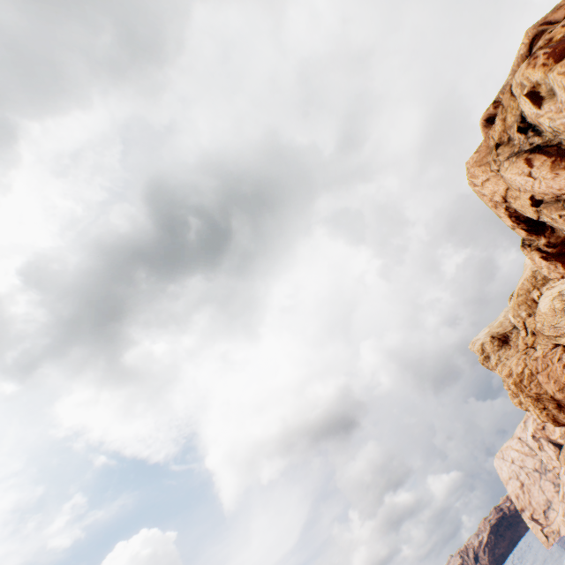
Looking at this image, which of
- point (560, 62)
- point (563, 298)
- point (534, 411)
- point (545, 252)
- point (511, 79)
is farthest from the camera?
point (534, 411)

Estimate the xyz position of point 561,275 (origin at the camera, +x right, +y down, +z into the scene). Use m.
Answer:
(18.19, -0.43, 18.45)

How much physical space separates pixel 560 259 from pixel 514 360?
54056 millimetres

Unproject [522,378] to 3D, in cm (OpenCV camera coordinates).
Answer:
(4621, 1847, 5447)

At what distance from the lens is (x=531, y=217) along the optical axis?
17609mm

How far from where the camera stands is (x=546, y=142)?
14.2 m

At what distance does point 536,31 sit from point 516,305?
189 ft

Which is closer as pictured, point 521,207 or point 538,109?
point 538,109

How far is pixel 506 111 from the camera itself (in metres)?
18.3

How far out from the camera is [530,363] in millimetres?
53625

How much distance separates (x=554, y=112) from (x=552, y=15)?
1157 cm

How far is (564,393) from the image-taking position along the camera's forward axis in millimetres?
48500

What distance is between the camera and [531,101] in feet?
46.2

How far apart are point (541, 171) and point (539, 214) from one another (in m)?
4.62

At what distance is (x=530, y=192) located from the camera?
14.6 meters

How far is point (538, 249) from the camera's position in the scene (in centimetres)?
1908

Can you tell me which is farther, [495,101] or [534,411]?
[534,411]

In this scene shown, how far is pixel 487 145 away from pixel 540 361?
52034 mm

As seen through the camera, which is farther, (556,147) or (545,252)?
(545,252)

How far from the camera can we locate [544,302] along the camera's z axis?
5484 centimetres

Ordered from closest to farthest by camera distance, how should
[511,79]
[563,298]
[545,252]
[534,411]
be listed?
[545,252], [511,79], [563,298], [534,411]

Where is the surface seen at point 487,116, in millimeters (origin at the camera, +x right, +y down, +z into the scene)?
(15894, -12817, 21875)

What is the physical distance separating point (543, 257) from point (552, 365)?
46.1 m
